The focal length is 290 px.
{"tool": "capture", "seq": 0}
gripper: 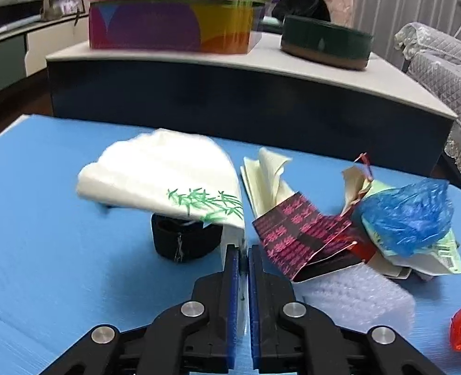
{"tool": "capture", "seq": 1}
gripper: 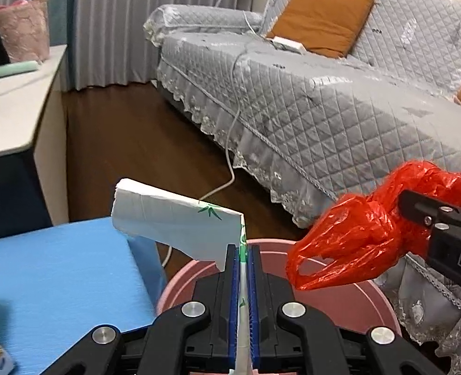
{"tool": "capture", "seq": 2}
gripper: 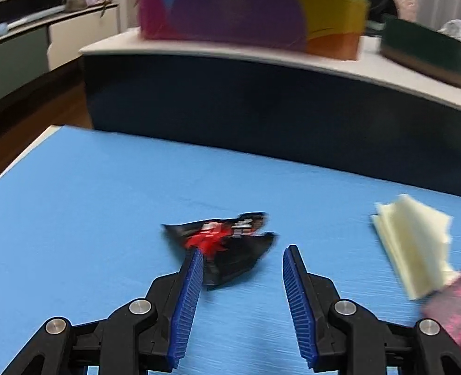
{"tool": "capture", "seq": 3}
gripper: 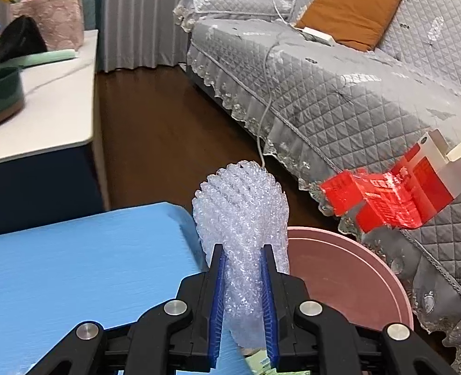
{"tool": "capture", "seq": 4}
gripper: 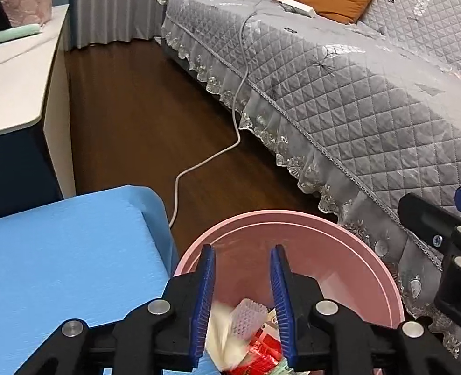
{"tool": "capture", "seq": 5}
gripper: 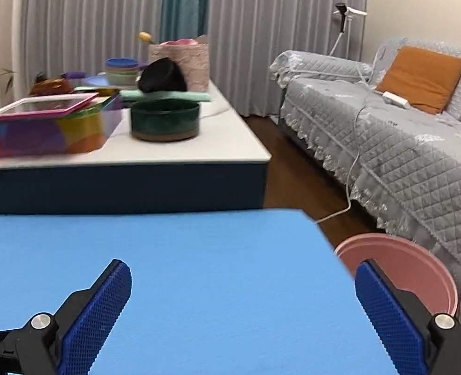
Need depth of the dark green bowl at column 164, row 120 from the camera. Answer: approximately 48.6 cm
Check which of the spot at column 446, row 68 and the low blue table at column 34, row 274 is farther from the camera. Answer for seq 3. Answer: the spot at column 446, row 68
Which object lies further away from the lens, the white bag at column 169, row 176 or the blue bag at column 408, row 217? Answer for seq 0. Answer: the blue bag
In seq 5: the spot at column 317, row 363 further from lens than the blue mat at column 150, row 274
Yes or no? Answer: no
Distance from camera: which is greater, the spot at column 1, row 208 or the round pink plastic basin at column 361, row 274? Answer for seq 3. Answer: the round pink plastic basin at column 361, row 274
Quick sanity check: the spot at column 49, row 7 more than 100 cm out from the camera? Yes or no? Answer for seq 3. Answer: no
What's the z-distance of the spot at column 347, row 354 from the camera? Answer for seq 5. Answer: approximately 25.6 cm
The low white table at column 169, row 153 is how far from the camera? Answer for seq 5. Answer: approximately 46.4 cm
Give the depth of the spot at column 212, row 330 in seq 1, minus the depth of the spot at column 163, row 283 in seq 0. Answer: -11.9 cm
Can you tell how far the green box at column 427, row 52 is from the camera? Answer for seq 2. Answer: approximately 24.1 cm
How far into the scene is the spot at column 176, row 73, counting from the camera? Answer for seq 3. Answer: approximately 188.6 cm
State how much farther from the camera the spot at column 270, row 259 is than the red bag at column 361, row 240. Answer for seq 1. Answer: approximately 19.4 cm
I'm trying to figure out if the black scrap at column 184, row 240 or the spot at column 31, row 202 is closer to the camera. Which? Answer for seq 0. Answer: the black scrap at column 184, row 240
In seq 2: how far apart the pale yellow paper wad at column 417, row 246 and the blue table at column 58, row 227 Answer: approximately 27.2 cm
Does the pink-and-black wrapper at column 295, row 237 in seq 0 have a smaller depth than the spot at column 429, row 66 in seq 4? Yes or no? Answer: yes
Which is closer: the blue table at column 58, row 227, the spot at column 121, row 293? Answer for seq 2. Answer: the spot at column 121, row 293
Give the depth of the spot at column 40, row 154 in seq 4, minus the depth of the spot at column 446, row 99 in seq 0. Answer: -71.1 cm
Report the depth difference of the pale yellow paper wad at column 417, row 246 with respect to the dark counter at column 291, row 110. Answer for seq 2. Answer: approximately -7.6 cm
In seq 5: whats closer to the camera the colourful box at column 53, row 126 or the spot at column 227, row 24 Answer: the colourful box at column 53, row 126
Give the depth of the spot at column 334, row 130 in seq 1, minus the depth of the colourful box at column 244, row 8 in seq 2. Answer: 31.3 cm
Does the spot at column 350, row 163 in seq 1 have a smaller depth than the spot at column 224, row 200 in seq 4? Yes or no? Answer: yes
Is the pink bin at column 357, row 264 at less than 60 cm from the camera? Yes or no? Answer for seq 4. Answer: yes
